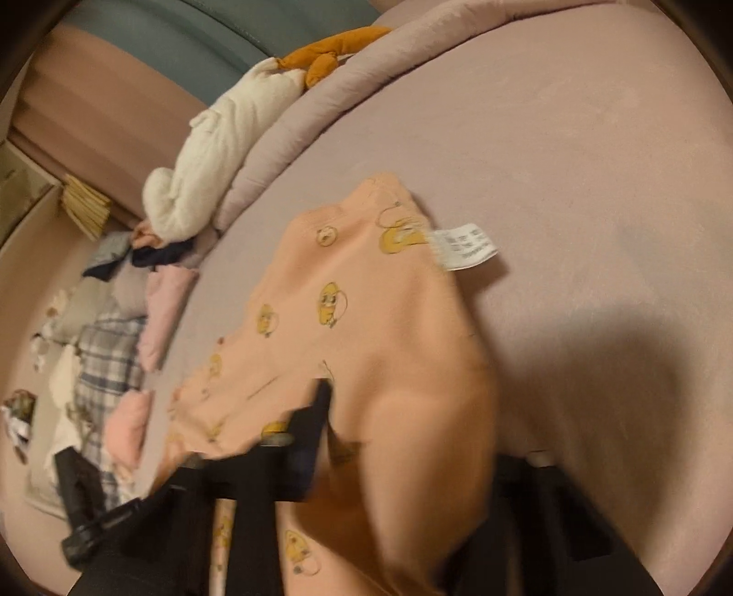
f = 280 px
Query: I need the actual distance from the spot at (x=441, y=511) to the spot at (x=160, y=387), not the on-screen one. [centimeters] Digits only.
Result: 62.6
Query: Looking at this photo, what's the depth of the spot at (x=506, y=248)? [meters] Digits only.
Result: 0.117
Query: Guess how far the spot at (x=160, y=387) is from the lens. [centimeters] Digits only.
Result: 47.0
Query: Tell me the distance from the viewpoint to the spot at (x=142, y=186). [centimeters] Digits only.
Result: 104.8
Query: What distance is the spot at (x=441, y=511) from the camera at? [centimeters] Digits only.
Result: 6.1
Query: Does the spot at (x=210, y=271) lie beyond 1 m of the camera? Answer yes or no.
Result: No.
